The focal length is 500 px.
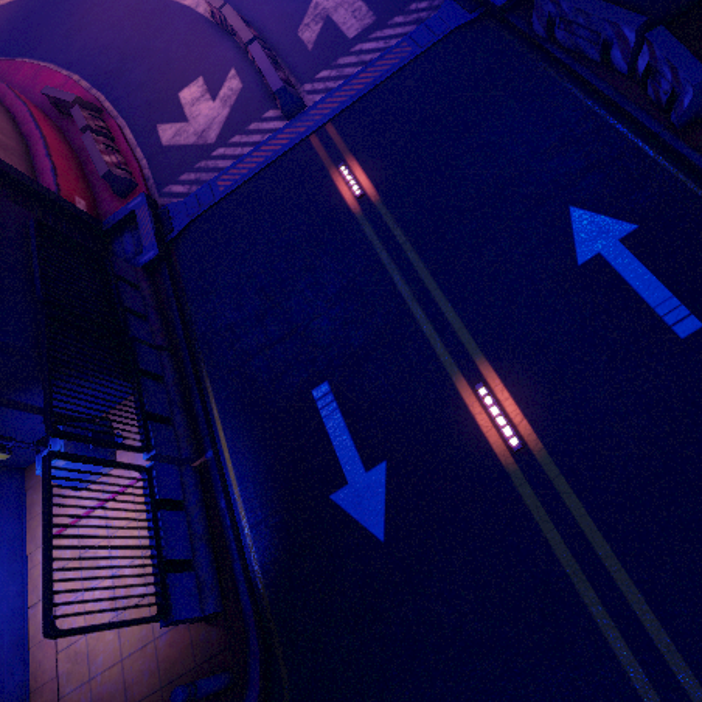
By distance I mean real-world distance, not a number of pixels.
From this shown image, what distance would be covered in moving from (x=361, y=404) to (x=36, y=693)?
7.57 meters

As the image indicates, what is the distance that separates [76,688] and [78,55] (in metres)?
21.4

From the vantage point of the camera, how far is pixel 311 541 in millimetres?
8547

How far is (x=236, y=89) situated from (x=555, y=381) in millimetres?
12353

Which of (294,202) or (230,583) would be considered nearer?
(230,583)

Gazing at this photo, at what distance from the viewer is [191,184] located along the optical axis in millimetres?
13533

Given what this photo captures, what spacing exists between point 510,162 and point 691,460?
602 centimetres

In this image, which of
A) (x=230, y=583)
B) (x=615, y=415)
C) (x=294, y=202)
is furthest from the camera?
(x=294, y=202)

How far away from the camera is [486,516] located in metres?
7.38

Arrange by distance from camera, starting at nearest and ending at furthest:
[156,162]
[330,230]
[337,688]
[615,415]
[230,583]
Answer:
[615,415]
[337,688]
[230,583]
[330,230]
[156,162]

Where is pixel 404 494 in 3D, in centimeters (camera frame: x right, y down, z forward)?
(89, 224, 806)

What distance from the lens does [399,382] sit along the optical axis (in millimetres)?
8722

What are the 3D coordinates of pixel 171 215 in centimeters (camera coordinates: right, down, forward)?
(-462, -360, 1322)

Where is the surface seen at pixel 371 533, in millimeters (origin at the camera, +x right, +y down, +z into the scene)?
(376, 2830, 8114)

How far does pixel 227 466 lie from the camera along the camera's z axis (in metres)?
9.83

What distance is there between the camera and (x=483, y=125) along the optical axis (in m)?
9.74

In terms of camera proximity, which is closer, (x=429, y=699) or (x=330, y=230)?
(x=429, y=699)

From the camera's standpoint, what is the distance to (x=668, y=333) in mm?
6943

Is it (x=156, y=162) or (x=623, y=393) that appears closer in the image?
(x=623, y=393)

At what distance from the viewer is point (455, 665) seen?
699 centimetres

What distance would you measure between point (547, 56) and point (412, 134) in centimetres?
322

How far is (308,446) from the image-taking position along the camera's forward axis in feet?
30.0

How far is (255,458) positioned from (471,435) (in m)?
4.08
